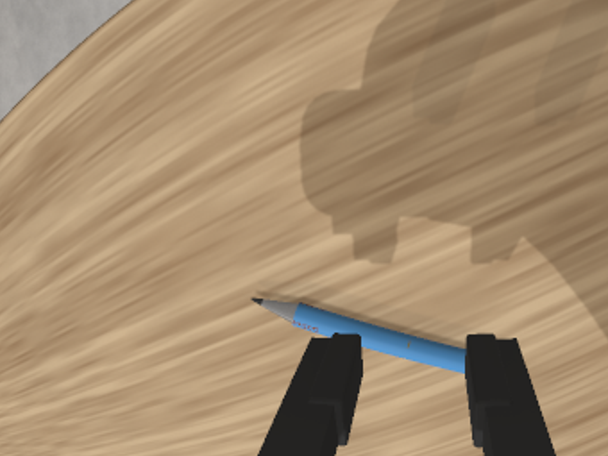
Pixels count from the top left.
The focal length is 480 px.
Operator: Who's closer to the camera, the pen near x=371, y=335 or the point at x=68, y=18?
Robot: the pen near x=371, y=335
Operator: The point at x=501, y=22: less than 10cm from camera?
Robot: no
Operator: how much deeper in the frame is the point at x=347, y=312 than the point at x=492, y=188
Robot: 3.2cm
